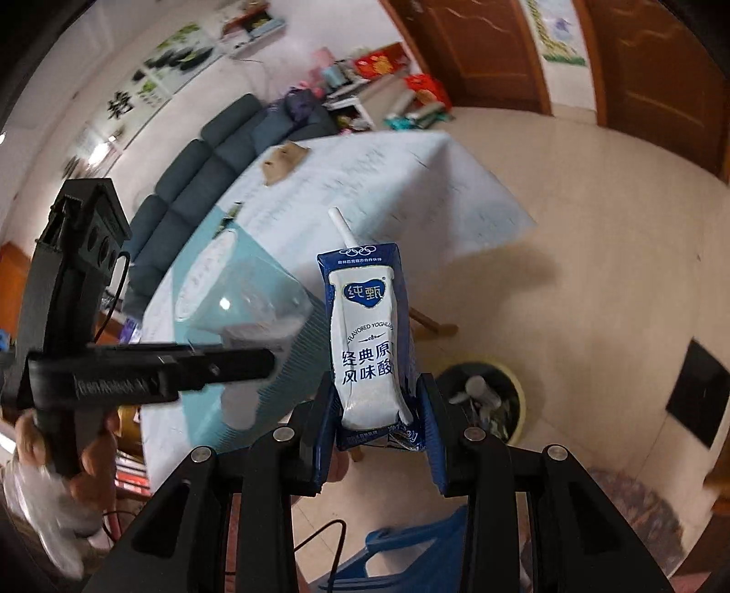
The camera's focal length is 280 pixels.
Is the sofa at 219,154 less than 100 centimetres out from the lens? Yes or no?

no

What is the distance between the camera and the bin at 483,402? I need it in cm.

67.2 centimetres

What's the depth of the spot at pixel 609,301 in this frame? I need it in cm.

72.0 centimetres

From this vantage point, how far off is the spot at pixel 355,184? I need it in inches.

13.2 inches

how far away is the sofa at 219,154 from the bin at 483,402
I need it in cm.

274.7 centimetres

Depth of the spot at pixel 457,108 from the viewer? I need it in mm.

1812 millimetres

